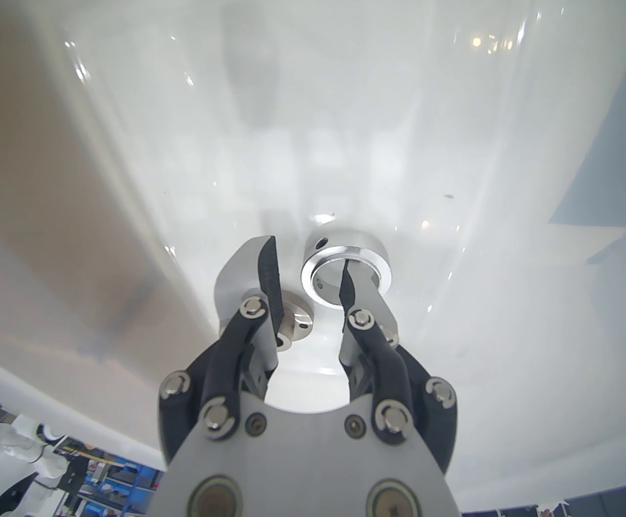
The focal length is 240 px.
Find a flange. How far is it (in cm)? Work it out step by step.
Pixel: (326, 253)
Endpoints: (301, 281), (386, 251)
Size in pixels = √((386 - 301)² + (281 - 251)²) = 90 px
True size ≈ 4.8 cm
Depth = focal length × true size / size in pixels = 240 × 4.8 / 90 = 12.8 cm
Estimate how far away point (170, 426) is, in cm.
6.2
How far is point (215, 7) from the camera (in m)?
0.073
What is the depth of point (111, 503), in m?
3.043
